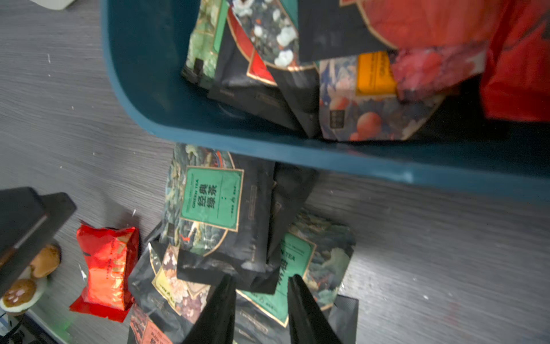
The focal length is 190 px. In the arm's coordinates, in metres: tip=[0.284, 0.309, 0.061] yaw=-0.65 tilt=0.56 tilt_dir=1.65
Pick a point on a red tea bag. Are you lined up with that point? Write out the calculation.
Red tea bag: at (109, 246)
Spot straight below the gripper: (282, 261)
Gap right in the picture ≈ -0.161 m
Gap up in the picture ≈ -0.017 m, ignoring height (the point only appears above the landing spot because of the viewpoint)
Picture right, in the arm's axes = (cos(yaw), sin(yaw)) = (cos(-0.65), sin(-0.65)) = (0.796, -0.605)
Picture up, in the arm's axes = (-sin(yaw), cos(yaw)) = (0.605, 0.796)
Move = gap right · picture right + gap up · picture up = -0.161 · (0.796, -0.605) + (-0.017) · (0.605, 0.796) = (-0.138, 0.084) m
Target = tip + move = (0.284, 0.309) + (-0.138, 0.084) = (0.146, 0.393) m
Distance to move = √((-0.138)² + 0.084²) = 0.162 m
Lined up (within 0.02 m)? 0.162 ≥ 0.02, so no
